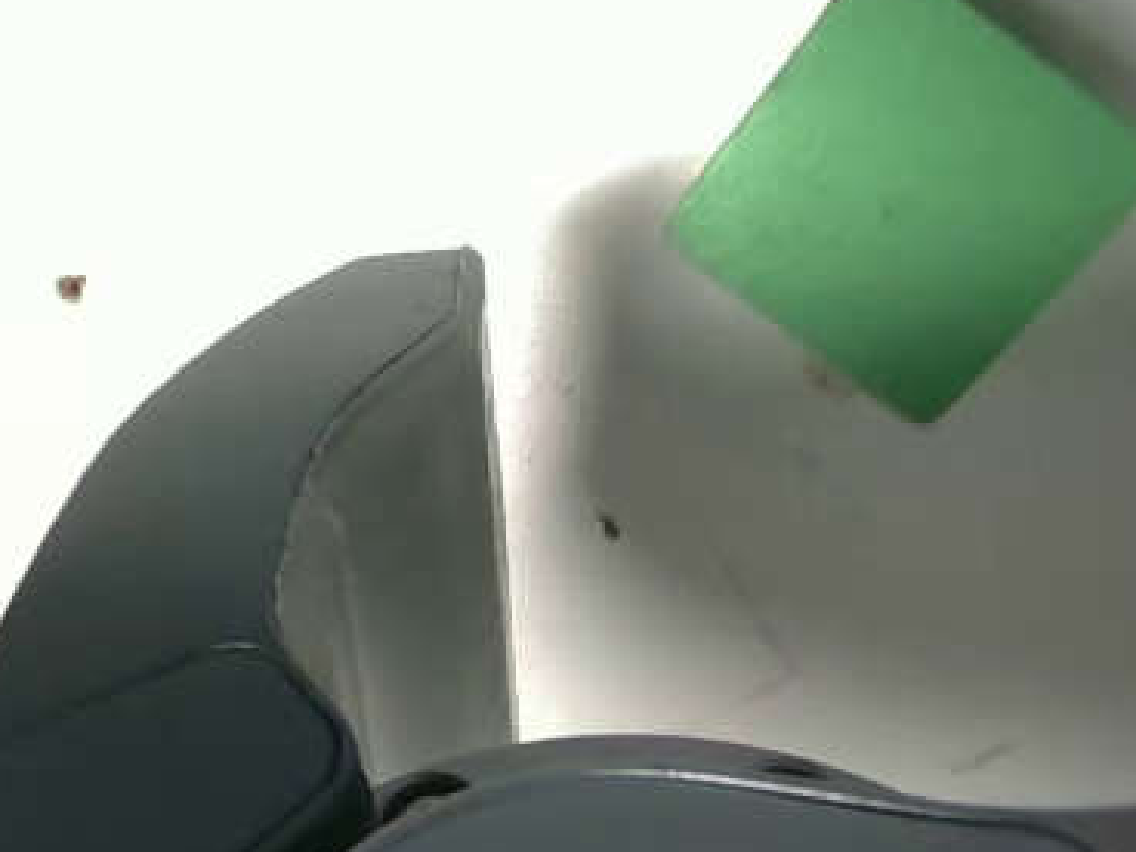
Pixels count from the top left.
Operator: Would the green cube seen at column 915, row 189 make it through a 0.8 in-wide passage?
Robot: No
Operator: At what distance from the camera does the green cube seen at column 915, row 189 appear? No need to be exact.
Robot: I'd estimate 5 in.
